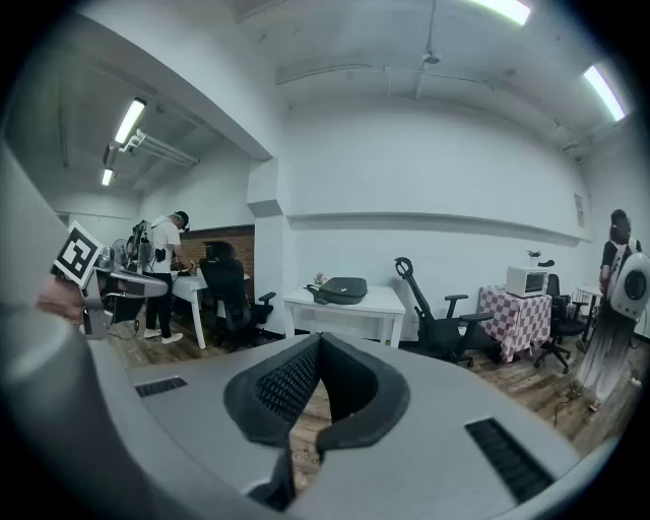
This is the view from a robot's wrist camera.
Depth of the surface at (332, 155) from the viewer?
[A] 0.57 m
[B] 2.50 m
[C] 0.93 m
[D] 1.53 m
D
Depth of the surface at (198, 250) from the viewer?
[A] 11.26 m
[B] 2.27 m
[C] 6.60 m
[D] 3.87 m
B
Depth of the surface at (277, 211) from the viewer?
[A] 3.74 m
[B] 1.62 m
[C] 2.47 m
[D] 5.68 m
B
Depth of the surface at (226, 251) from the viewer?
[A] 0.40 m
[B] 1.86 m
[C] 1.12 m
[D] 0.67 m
C
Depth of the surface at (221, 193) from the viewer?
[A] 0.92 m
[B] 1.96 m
B
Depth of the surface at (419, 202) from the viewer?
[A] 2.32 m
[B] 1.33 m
B
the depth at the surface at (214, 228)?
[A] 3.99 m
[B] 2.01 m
B
